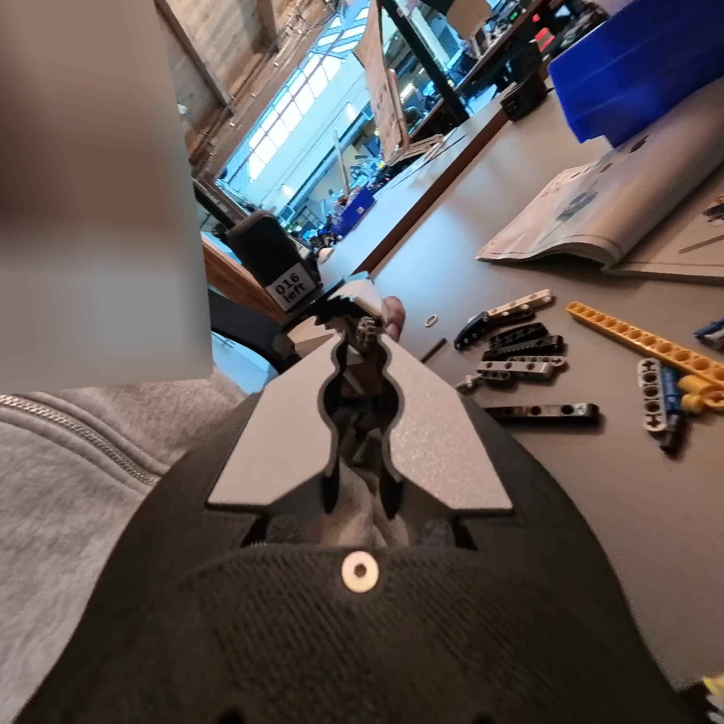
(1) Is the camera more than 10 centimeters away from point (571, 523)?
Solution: no
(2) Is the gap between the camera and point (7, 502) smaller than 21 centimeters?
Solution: yes
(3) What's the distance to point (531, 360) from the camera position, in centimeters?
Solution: 19.9
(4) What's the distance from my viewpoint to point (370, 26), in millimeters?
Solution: 1067
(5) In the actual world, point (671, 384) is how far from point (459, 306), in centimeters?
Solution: 20.8
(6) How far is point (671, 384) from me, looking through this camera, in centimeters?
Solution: 13.1
